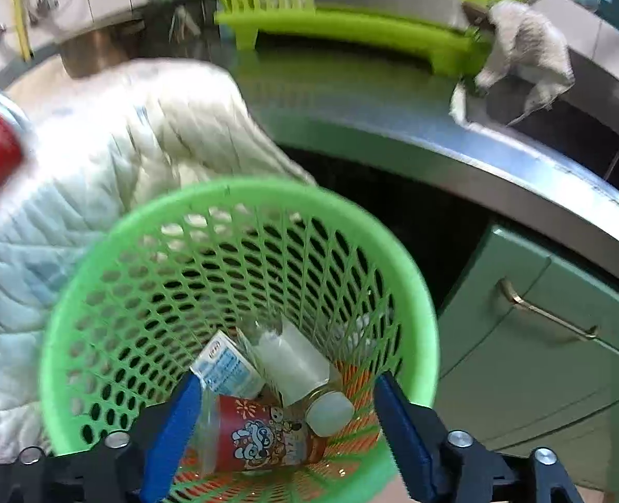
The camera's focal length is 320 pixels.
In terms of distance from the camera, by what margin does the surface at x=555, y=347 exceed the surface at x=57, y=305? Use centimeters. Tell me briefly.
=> Close to 8 cm.
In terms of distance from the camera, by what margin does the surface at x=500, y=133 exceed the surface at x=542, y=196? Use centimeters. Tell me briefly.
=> Close to 5 cm.
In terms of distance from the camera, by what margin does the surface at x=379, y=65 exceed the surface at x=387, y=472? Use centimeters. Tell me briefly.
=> Close to 22 cm.
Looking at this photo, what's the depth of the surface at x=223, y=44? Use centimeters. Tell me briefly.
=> Close to 45 cm.
